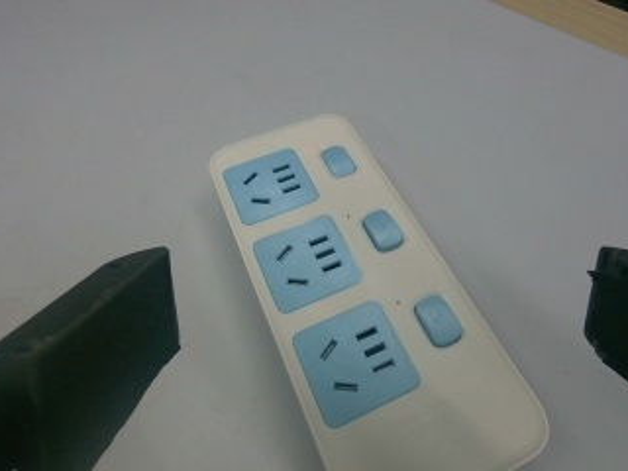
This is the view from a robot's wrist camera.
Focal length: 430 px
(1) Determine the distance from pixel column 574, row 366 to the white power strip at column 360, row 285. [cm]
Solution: That's roughly 9.4 cm.
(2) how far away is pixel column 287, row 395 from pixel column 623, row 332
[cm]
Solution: It comes to 12.1 cm.
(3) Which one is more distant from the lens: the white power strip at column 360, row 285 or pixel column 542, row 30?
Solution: My answer is pixel column 542, row 30.
